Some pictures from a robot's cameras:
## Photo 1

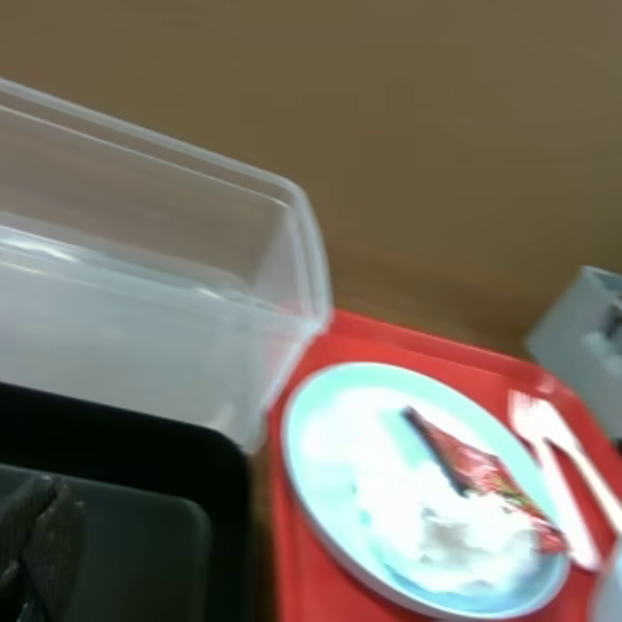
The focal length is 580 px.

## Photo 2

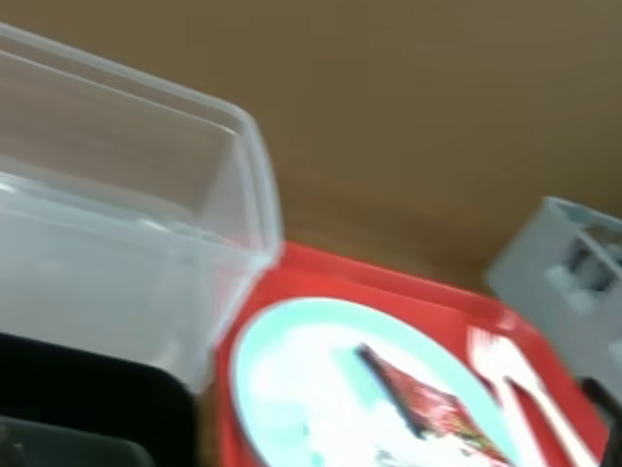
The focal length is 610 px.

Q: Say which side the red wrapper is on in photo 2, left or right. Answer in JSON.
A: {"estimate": "right"}
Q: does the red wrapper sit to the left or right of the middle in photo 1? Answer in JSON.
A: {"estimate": "right"}
